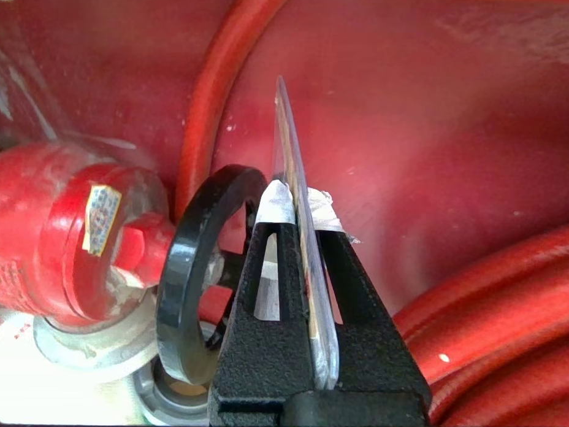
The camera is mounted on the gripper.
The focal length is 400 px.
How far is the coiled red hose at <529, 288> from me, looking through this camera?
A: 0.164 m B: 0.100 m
A
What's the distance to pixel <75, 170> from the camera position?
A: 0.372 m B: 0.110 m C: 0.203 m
C
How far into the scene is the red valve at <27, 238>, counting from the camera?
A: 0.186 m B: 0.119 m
A
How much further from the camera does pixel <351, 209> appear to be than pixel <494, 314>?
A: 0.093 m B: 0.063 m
A
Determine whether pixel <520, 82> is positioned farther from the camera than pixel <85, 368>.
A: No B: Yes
A
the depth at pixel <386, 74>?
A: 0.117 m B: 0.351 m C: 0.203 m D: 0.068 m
C
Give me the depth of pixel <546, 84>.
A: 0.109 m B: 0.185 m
B
